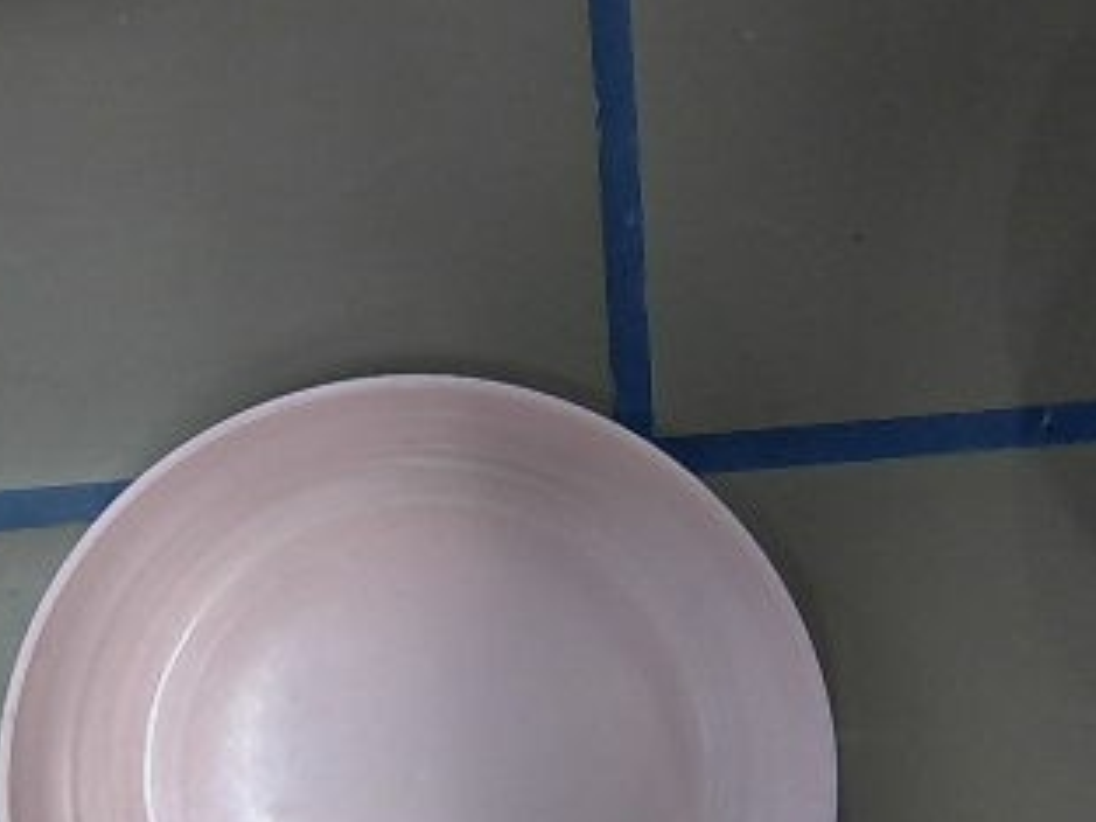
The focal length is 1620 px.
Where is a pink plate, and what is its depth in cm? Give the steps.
Pixel: (414, 743)
Edge pixels: (1, 787), (831, 787)
Size in pixels = 831 - 1 = 830 px
Actual size ≈ 20.1 cm
Depth = focal length · actual size / size in pixels = 1620 · 20.1 / 830 = 39.2 cm
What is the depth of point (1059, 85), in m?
0.39
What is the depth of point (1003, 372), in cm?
40.1
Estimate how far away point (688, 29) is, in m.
0.39
